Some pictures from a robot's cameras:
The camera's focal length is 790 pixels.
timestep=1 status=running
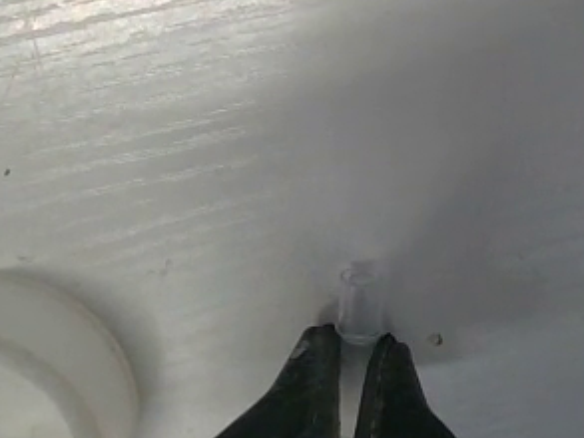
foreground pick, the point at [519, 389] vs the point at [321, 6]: the point at [321, 6]
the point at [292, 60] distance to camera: 13.3 cm
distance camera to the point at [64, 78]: 13.9 cm
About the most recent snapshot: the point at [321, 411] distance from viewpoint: 10.2 cm
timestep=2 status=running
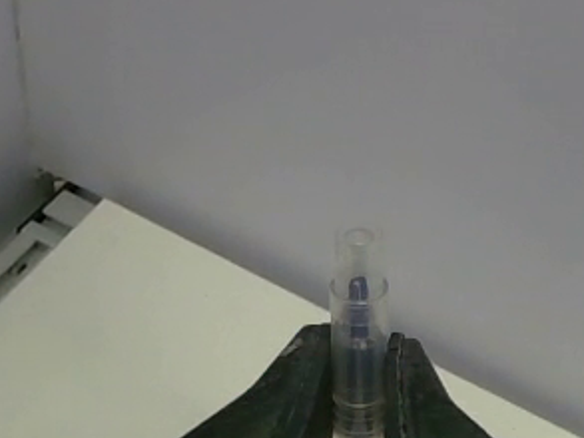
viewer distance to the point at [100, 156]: 46.9 cm
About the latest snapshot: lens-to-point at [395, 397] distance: 10.6 cm
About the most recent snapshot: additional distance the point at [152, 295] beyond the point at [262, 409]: 33.2 cm
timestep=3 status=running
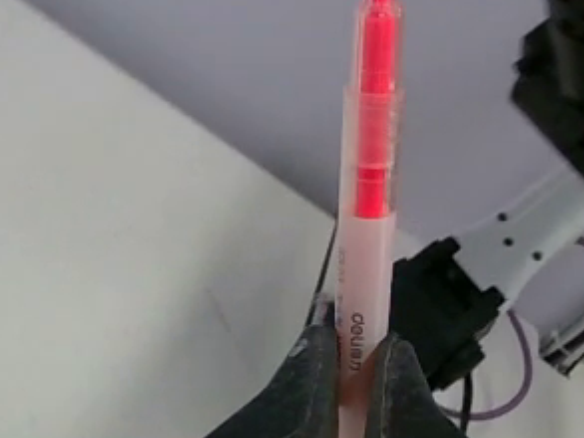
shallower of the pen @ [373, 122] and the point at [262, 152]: the pen @ [373, 122]
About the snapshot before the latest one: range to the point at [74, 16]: 41.0 cm
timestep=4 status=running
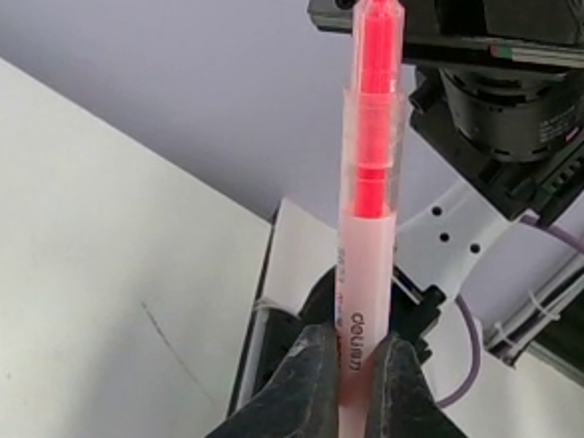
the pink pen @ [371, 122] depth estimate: 12.8 cm
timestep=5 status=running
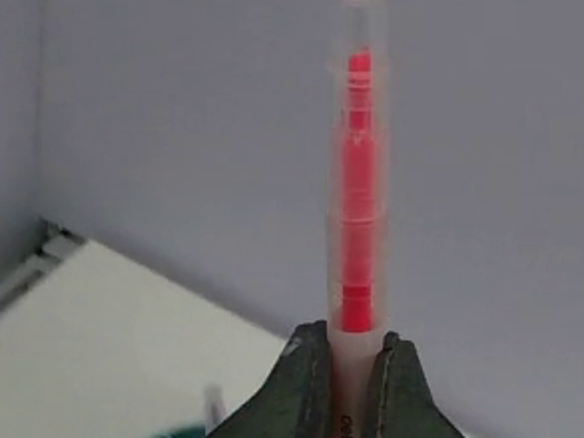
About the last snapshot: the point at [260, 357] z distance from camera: 57.3 cm
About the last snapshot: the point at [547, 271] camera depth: 47.1 cm
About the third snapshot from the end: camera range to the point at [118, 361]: 51.0 cm
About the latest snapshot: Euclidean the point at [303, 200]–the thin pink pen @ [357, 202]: 40.3 cm
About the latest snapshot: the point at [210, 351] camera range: 56.6 cm
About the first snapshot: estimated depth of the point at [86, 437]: 14.6 cm
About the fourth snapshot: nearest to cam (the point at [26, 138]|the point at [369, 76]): the point at [369, 76]
